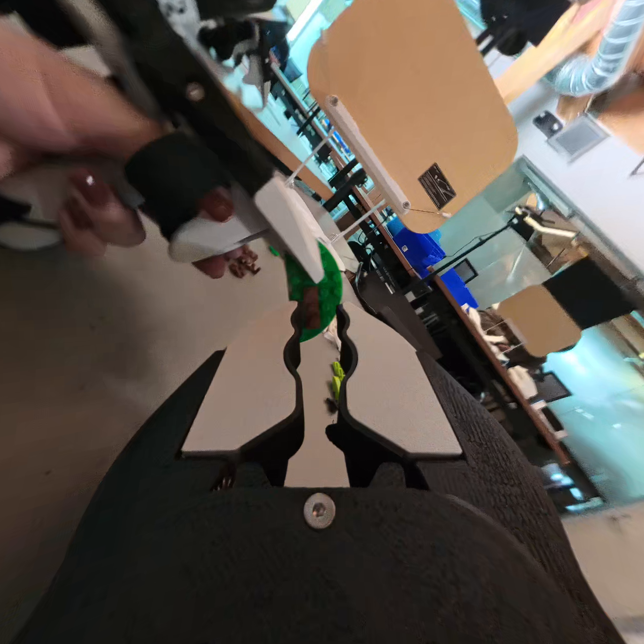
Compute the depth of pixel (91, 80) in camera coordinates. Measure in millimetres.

93mm

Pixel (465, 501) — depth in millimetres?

55mm

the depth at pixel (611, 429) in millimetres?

2907mm

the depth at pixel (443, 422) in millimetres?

70mm

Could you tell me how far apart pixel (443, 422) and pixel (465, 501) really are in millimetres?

19mm

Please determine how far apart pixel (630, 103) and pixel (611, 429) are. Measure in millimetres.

3408mm

